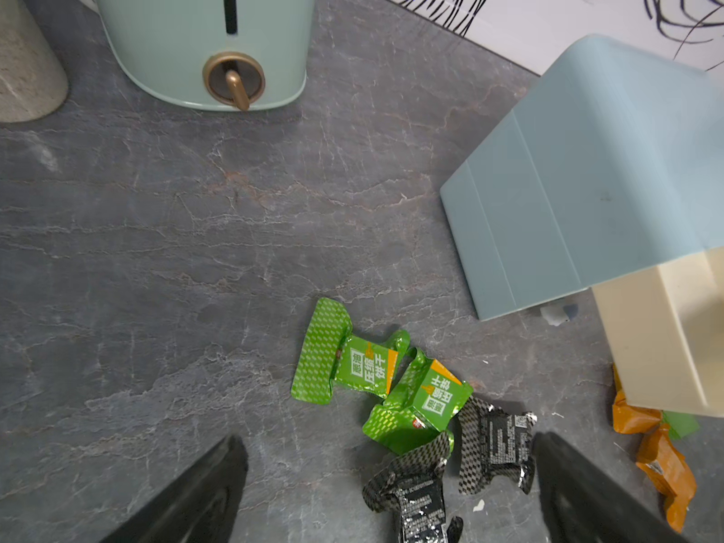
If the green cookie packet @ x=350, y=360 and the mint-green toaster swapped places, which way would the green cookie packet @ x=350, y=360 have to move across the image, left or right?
Left.
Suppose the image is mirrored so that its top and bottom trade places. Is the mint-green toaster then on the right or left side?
Left.
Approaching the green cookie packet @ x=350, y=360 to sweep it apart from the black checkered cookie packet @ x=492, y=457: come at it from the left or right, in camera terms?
Right.
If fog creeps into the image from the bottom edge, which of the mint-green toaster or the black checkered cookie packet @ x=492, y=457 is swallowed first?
The black checkered cookie packet.
